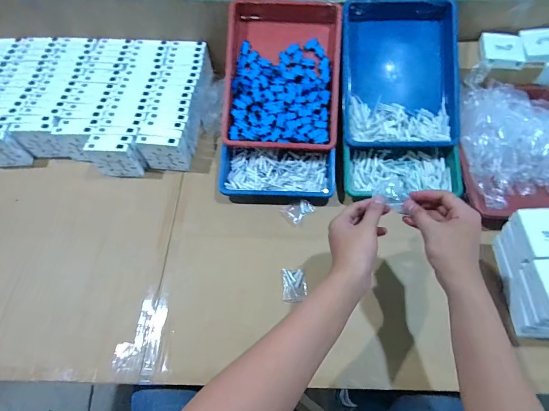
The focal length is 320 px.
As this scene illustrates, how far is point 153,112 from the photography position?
710mm

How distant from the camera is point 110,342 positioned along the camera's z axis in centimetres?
54.5

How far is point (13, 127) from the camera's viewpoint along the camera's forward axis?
2.312 ft

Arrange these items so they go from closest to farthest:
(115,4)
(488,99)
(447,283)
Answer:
(447,283) → (488,99) → (115,4)

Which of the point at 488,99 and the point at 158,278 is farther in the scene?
the point at 488,99

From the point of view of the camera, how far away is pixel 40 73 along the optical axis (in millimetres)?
792

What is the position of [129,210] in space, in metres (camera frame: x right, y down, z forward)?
(-0.309, 0.013, 0.705)

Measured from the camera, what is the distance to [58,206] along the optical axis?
0.714 m

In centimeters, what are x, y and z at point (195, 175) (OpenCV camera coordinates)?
(-17.3, -6.4, 72.6)

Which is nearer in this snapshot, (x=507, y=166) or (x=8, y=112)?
(x=507, y=166)

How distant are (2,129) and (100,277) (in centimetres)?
38.7

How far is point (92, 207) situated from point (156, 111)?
0.813ft

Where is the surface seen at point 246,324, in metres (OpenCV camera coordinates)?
(-0.048, 0.214, 0.561)

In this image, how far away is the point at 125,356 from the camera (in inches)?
20.93

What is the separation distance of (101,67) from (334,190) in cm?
61.2

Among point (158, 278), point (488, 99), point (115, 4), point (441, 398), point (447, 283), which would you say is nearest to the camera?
point (447, 283)

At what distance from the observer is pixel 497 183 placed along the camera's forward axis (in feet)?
2.143

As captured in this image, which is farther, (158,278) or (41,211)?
(41,211)

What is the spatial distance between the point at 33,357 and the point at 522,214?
848 mm

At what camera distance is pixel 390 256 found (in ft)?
1.971

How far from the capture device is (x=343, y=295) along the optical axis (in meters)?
0.374

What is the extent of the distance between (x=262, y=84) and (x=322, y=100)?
13.4 centimetres

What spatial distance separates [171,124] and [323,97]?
326mm
